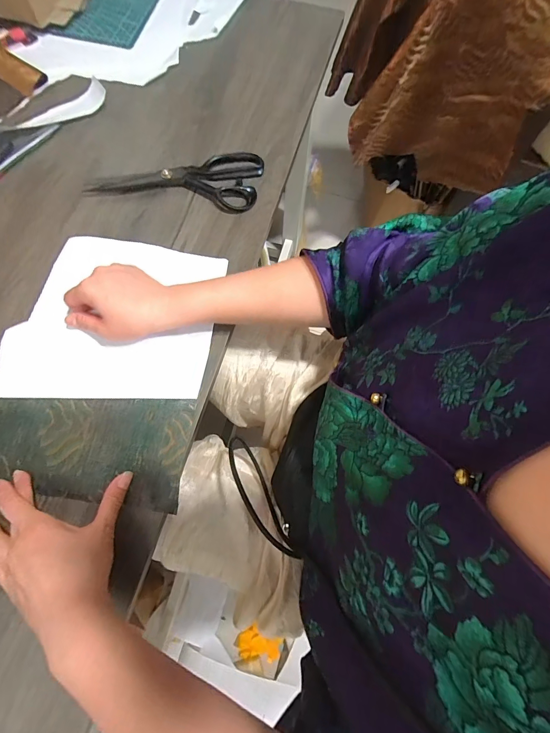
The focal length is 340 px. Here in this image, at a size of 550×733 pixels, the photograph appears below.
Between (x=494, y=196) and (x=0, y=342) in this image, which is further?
(x=0, y=342)

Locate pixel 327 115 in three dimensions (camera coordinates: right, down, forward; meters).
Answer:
(0.220, -1.058, 1.435)

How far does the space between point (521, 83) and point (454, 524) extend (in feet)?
2.692

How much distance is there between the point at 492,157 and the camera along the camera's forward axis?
2.492 ft

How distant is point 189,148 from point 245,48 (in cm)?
20.7

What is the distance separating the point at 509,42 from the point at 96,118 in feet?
2.280

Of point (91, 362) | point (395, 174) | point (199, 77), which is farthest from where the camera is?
point (395, 174)

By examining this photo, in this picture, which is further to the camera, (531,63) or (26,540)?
(531,63)

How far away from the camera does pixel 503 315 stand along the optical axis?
20.5 cm

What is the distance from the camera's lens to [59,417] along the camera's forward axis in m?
0.384

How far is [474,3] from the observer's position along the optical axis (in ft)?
1.815

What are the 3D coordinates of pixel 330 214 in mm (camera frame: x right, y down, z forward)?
(223, -612, 1369)

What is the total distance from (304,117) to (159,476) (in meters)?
0.554

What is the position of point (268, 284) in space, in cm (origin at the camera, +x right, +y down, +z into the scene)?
(-0.6, -8.7, 36.4)

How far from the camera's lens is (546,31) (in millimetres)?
553

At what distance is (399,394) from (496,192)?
0.532 feet

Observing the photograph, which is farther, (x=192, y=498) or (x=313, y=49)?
(x=313, y=49)

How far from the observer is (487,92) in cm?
65.6

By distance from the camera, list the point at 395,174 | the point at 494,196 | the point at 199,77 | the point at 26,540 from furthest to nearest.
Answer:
1. the point at 395,174
2. the point at 199,77
3. the point at 26,540
4. the point at 494,196

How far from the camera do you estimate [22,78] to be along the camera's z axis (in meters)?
0.538

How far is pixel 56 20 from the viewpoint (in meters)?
0.577

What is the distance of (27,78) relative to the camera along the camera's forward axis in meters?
0.536

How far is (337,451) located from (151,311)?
0.781ft
